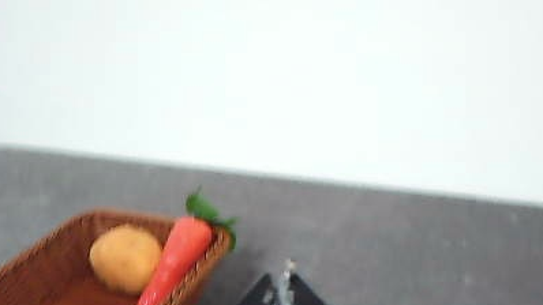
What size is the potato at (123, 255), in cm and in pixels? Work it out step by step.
Real size ≈ 6.4 cm
Opposite edges: (109, 287), (136, 228)
Apparent size = √((136 − 109)² + (287 − 228)²) = 65 px
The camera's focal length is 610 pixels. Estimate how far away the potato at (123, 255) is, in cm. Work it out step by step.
Distance from the camera = focal length × real size / apparent size = 610 × 6.4 / 65 = 60.1 cm
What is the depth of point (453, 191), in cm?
79.9
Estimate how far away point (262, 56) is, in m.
0.814
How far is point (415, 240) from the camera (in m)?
0.706
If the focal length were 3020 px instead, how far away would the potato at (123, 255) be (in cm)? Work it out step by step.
Distance from the camera = focal length × real size / apparent size = 3020 × 6.4 / 65 = 297.4 cm
